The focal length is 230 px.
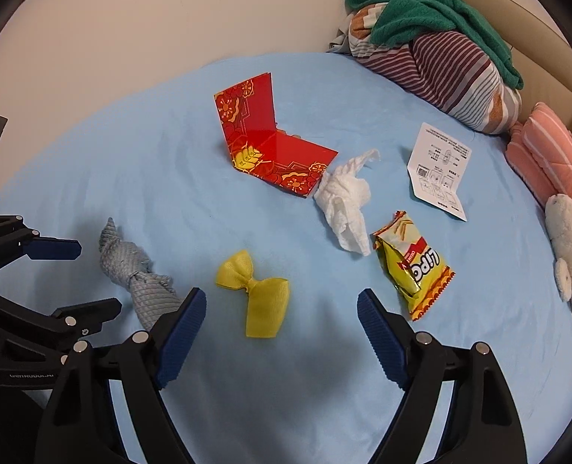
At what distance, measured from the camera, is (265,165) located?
0.23m

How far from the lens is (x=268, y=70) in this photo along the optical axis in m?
0.42

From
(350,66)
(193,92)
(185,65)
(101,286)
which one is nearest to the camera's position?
(101,286)

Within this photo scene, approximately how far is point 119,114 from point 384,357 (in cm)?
52.1

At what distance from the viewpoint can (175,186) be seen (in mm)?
218

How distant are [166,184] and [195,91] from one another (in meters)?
0.26

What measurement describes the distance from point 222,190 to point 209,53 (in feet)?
1.59

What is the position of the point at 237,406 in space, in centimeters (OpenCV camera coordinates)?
(-3.2, 12.0, 12.1)

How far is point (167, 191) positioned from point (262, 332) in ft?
0.55

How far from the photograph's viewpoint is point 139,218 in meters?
0.19

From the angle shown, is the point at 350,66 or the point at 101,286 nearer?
the point at 101,286

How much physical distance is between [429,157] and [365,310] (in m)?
0.25

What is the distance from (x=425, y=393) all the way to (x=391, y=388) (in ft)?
0.37

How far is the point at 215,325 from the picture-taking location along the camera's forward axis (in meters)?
0.15

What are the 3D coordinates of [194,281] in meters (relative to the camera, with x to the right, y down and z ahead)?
(-0.072, 0.039, 0.168)

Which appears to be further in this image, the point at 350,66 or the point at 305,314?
the point at 350,66

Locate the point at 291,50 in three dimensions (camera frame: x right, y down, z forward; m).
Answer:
(0.019, -0.552, 0.536)

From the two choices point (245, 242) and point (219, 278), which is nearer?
point (219, 278)

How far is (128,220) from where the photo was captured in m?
0.19

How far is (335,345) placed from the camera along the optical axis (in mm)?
149

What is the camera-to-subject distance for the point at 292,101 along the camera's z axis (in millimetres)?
329

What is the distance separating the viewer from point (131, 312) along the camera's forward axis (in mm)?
147

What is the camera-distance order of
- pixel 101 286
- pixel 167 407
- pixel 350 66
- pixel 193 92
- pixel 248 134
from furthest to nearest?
1. pixel 350 66
2. pixel 193 92
3. pixel 248 134
4. pixel 101 286
5. pixel 167 407
